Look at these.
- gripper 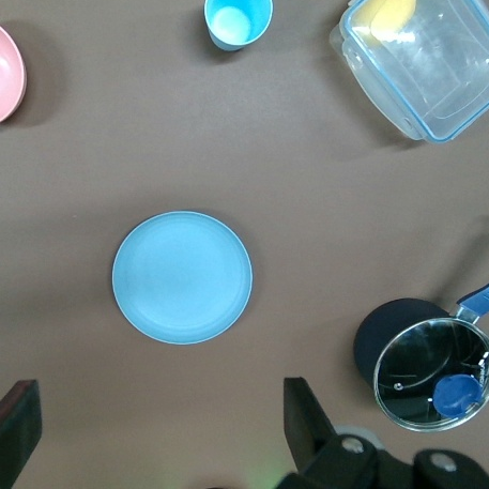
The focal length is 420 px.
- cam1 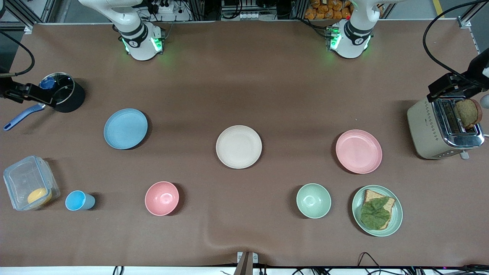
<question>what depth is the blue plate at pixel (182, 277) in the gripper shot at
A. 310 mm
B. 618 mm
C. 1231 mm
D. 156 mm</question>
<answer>B. 618 mm</answer>
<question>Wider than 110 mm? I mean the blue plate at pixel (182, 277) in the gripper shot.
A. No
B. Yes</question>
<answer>B. Yes</answer>
